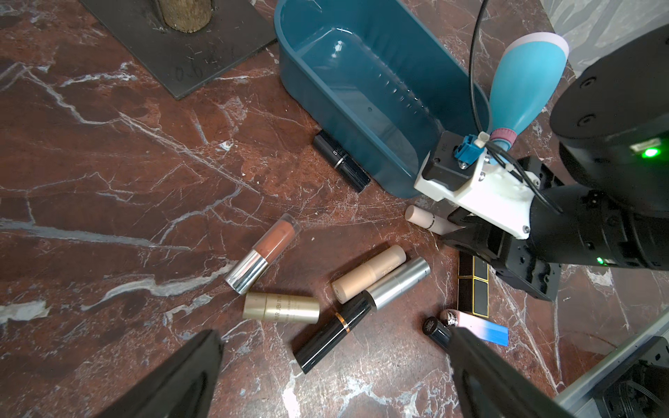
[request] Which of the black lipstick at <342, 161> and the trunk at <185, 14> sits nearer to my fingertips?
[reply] black lipstick
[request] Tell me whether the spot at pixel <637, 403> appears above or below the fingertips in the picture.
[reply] below
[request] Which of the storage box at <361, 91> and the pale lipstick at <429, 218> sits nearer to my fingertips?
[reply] pale lipstick
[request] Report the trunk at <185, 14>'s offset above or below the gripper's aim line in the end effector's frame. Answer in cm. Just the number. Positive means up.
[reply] 14.3
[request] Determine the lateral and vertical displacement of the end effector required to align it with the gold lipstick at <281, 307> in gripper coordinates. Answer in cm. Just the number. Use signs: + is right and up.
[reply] -4.4, -7.2
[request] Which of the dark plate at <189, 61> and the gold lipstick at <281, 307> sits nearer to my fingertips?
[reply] gold lipstick
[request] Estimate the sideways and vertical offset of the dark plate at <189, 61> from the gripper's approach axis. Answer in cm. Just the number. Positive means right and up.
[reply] -14.9, 10.5
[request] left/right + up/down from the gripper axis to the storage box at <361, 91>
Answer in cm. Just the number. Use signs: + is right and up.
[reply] 3.7, 7.7
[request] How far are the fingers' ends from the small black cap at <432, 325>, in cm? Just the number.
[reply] 19.4
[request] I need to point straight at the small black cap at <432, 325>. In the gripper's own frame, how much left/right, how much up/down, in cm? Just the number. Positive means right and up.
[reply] 10.5, -12.6
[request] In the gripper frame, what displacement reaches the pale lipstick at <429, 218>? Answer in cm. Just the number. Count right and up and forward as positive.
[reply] 11.4, -4.7, 17.8
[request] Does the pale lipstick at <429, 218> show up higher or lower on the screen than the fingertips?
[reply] higher
